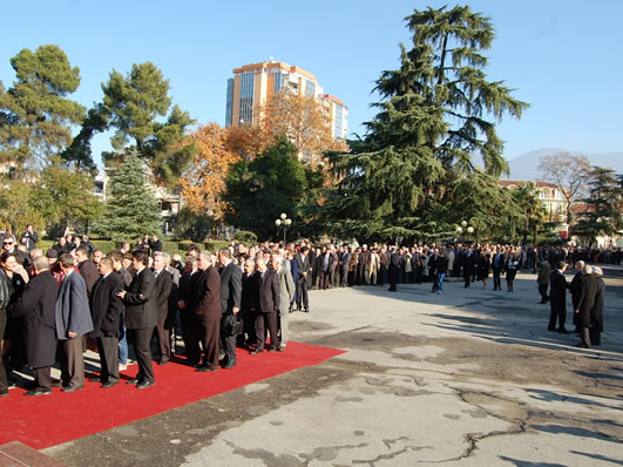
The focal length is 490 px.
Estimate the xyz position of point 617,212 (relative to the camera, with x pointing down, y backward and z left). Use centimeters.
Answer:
(-257, -6215, -3825)

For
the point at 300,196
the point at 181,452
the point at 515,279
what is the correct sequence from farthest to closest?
the point at 300,196, the point at 515,279, the point at 181,452

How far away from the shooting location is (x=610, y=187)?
209 feet

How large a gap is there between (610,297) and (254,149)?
37.4 m

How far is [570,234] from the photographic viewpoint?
65.6 m

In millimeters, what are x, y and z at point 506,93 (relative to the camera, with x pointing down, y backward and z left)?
(-8793, -31023, -12204)

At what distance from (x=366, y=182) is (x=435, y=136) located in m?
5.21

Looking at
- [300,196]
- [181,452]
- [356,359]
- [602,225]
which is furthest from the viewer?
[602,225]

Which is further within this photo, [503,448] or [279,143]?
[279,143]

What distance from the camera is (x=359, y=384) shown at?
23.7ft

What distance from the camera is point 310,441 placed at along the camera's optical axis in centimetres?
512

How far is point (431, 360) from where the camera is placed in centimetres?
890

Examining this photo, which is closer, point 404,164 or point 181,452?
point 181,452

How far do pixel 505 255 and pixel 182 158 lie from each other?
30.3 meters

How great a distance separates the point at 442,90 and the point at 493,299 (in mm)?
17334

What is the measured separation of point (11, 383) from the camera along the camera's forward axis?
6.59 meters

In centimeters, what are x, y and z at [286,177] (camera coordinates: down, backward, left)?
(-453, -3978, 201)

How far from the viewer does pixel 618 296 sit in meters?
22.1

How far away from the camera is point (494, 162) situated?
1239 inches

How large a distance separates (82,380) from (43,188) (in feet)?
114

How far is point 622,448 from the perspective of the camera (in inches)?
207

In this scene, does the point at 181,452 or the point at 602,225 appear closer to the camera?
the point at 181,452

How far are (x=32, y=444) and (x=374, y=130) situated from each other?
30.1 meters
